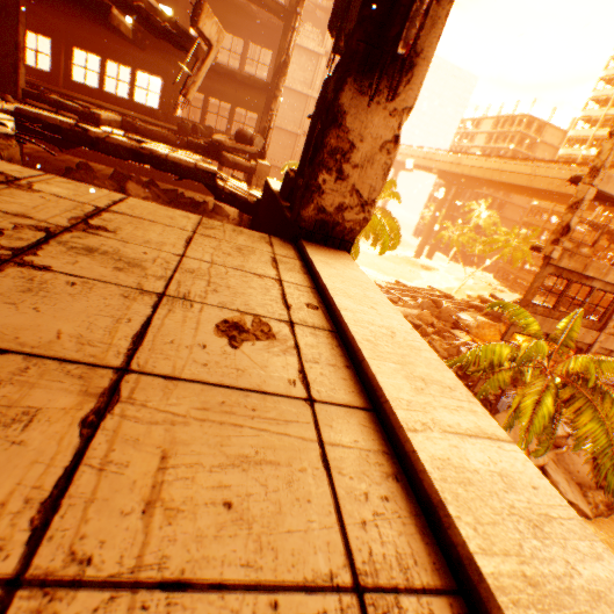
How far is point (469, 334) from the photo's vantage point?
31947 mm

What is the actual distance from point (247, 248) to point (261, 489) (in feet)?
6.41

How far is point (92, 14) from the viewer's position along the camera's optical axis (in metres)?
10.7

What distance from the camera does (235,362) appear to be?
1.25 meters

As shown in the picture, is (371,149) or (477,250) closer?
(371,149)

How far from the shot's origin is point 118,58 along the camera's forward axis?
60.5 feet

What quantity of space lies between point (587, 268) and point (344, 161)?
1800 centimetres

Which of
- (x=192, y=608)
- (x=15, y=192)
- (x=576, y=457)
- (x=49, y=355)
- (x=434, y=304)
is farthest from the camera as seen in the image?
(x=434, y=304)

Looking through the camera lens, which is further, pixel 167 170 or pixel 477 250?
pixel 477 250

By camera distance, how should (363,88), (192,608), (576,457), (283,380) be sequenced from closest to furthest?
(192,608) → (283,380) → (363,88) → (576,457)

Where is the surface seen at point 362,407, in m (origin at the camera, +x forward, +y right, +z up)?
(1.24, 0.19, -0.34)

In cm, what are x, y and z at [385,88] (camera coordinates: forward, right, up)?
(269, 56, 156)

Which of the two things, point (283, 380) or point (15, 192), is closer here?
point (283, 380)

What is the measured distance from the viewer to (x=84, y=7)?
10.0m

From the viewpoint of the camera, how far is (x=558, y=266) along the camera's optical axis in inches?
629

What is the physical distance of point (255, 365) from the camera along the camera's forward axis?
4.17ft

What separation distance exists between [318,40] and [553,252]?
26.4 meters

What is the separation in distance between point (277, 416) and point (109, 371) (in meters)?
0.48

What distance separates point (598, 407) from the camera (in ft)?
36.2

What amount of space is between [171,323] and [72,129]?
24.9 feet

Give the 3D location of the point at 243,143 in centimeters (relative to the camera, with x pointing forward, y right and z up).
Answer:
(1298, -222, 566)

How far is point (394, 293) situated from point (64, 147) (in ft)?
111

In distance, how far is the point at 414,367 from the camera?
1495mm
